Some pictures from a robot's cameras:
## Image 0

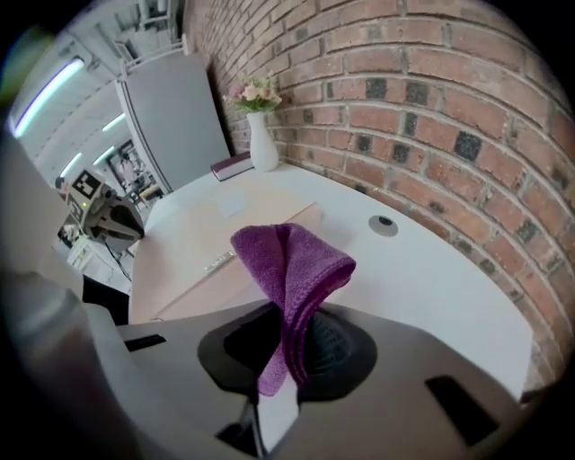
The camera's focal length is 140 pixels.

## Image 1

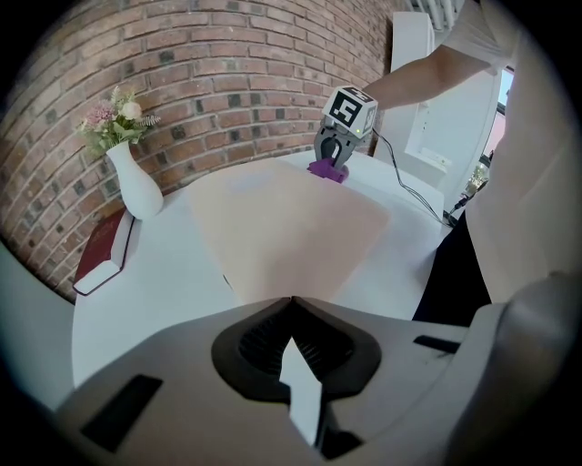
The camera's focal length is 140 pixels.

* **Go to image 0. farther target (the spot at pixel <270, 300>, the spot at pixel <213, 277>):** the spot at pixel <213, 277>
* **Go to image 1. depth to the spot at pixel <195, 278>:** 18 cm
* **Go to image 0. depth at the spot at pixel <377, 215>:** 25 cm
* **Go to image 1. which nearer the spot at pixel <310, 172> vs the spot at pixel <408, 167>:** the spot at pixel <310, 172>
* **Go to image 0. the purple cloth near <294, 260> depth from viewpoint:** 10 cm
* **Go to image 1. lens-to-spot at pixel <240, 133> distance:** 42 cm
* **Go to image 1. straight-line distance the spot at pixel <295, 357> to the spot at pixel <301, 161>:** 59 cm
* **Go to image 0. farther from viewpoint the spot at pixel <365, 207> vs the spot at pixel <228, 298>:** the spot at pixel <365, 207>
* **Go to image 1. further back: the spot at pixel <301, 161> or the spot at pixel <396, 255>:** the spot at pixel <301, 161>
